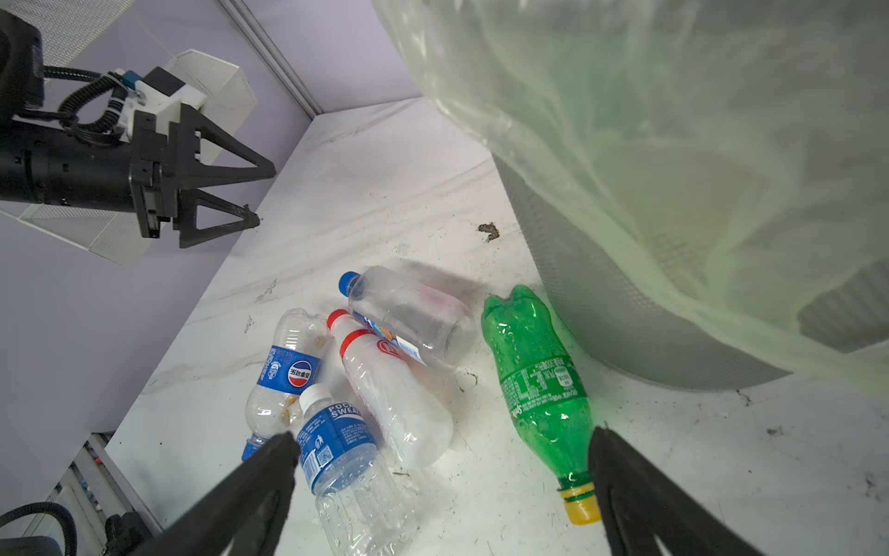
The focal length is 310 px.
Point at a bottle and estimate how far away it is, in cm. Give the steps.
Location: (547, 402)
Edge pixels: (512, 421), (585, 392)
Apparent size = √((585 − 512)² + (421 − 392)²) = 79 px
Actual size ≈ 5.6 cm
Distance from the camera = focal length × actual size ÷ apparent size = 310 × 5.6 ÷ 79 = 22.0 cm
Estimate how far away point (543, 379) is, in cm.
22.8
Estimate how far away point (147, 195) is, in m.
0.260
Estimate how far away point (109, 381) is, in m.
0.528
